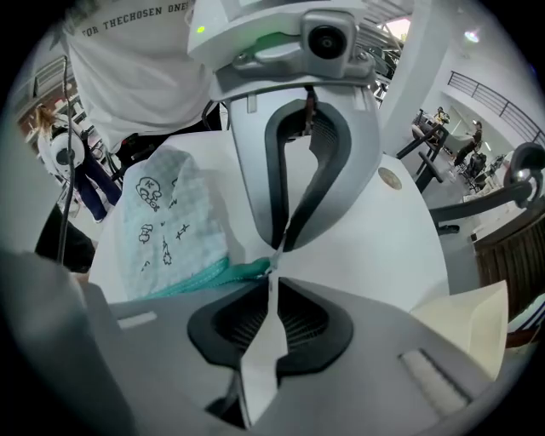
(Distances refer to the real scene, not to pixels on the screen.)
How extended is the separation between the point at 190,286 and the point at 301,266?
102mm

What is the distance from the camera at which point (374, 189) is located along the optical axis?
173mm

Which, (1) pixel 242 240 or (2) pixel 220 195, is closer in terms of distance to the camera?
(1) pixel 242 240

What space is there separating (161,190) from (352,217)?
0.781 feet

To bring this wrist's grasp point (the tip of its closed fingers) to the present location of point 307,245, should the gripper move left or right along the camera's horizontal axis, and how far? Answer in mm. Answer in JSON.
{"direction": "right", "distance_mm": 40}

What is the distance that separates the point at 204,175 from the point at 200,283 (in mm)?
144

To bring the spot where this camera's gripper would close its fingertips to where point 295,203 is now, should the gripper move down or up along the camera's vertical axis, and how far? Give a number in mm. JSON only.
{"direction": "up", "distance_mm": 68}

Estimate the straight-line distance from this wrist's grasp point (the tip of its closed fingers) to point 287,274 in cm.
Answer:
1.9

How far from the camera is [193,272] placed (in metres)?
0.10

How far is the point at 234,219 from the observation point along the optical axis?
0.450 ft

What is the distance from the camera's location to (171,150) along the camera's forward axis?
0.12m

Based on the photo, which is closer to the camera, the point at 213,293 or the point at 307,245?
the point at 213,293

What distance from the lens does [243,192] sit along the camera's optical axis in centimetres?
15.5

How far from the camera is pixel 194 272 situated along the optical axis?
9.4 centimetres

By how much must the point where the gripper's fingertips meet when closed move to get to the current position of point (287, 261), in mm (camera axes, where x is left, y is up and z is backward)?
(-18, 8, -12)

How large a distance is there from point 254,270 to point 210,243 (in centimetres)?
5.2

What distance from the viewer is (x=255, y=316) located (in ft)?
0.22

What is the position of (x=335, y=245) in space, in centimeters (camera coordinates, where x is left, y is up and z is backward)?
(-6.4, -3.3, -12.7)

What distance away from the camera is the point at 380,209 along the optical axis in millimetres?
154

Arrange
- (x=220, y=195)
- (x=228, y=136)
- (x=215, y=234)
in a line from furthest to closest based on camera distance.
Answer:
(x=228, y=136)
(x=220, y=195)
(x=215, y=234)

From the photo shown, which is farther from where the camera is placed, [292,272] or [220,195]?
[220,195]

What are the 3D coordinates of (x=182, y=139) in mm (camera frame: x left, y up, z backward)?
(209, 170, -223)

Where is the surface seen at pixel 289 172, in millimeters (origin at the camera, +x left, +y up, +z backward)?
(-20, 62, -178)

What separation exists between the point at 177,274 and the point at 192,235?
0.130ft

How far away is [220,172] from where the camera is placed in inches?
6.75

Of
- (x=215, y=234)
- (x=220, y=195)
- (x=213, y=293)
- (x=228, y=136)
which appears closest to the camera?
(x=213, y=293)

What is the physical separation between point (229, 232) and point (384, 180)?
0.27m
